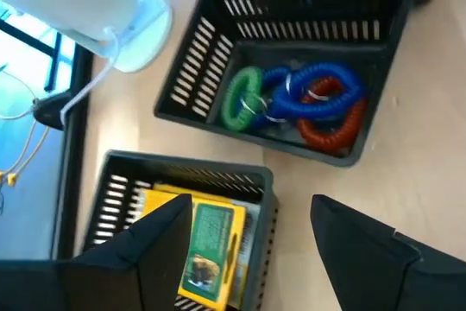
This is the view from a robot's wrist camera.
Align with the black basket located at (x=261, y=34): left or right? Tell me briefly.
For the black basket located at (x=261, y=34), it's right.
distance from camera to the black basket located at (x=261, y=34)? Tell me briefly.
Its depth is about 240 mm.
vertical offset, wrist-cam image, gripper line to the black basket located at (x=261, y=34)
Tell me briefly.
74 mm up in the wrist view.
